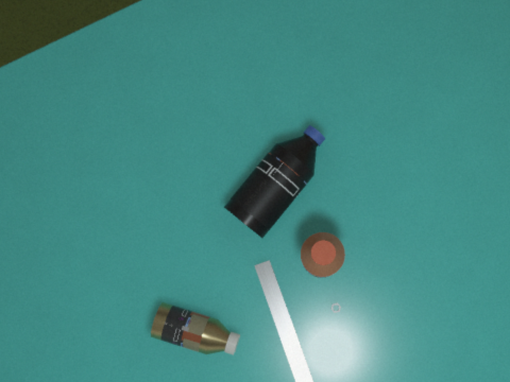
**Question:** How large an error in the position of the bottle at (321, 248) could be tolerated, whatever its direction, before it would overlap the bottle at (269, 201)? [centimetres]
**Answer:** 5.1

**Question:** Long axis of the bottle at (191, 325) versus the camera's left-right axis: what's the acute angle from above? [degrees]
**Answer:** 18

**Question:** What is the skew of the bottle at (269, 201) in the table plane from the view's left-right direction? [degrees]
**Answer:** 51

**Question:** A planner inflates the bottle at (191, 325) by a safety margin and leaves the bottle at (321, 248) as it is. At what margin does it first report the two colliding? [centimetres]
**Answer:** 12.8

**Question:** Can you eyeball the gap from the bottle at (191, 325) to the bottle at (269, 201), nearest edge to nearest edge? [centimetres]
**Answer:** 12.9

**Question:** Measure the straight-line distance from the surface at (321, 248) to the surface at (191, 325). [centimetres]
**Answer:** 24.0

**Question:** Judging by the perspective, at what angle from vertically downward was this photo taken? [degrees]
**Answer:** 8

